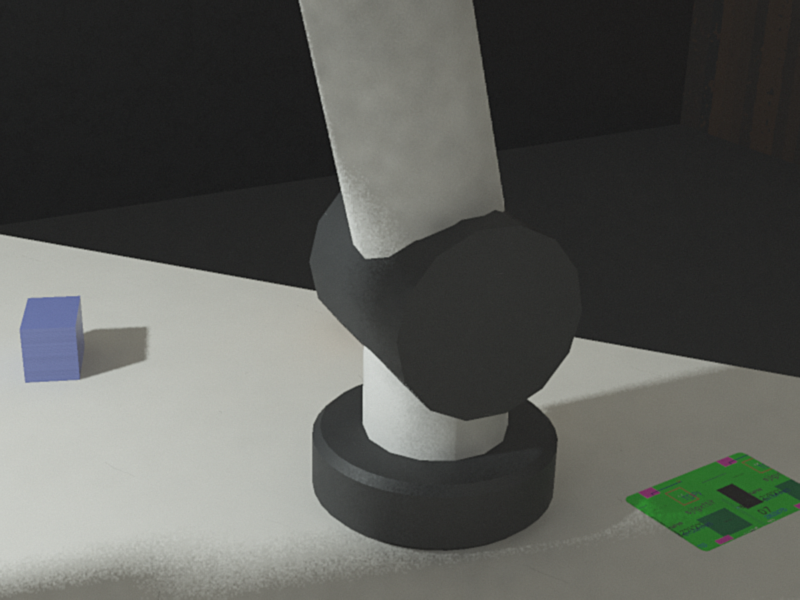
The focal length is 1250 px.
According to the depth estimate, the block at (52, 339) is 70.7 centimetres from the camera.
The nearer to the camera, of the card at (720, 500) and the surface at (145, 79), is the card at (720, 500).
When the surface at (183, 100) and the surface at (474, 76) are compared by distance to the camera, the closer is the surface at (474, 76).
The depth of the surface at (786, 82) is 382.8 centimetres.
